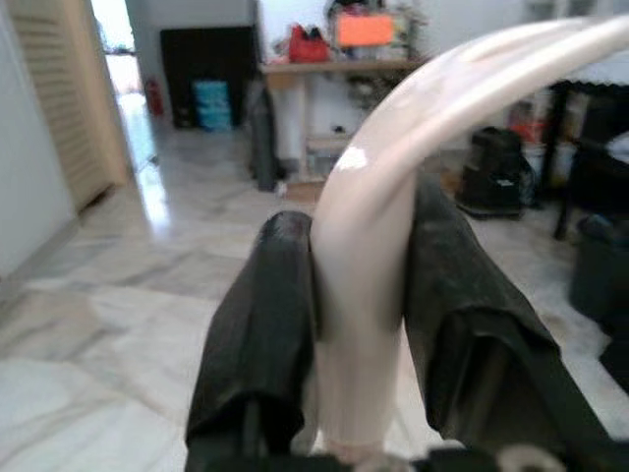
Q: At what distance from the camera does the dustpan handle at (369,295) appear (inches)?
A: 2.9 in
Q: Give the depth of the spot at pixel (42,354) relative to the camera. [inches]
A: 42.8 in
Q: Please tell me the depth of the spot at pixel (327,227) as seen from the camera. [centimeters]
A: 7.2 cm
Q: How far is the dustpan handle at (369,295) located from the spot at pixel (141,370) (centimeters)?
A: 111.3 cm
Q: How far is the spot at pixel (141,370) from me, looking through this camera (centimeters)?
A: 102.5 cm
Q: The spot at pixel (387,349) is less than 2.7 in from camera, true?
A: No
